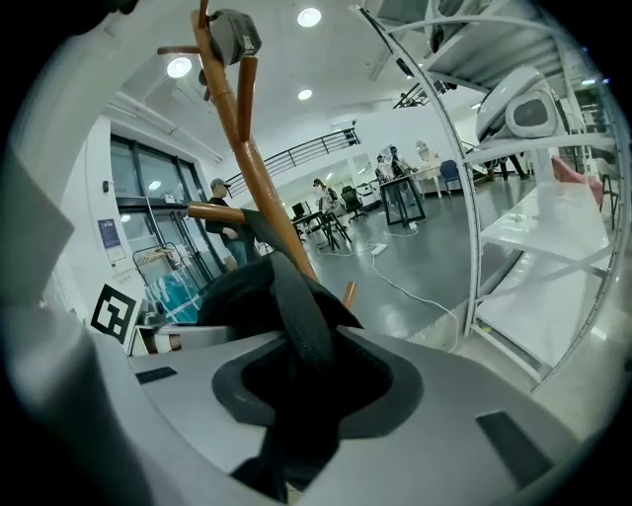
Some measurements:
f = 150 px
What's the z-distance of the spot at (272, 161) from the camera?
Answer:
~5.02 m
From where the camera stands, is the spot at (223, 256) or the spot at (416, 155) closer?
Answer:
the spot at (416, 155)
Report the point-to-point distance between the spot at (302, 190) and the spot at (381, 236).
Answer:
~4.26 m
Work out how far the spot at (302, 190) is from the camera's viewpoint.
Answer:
~5.47 m
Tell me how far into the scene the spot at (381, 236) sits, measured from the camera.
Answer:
~2.19 m
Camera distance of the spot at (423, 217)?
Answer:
~2.06 m
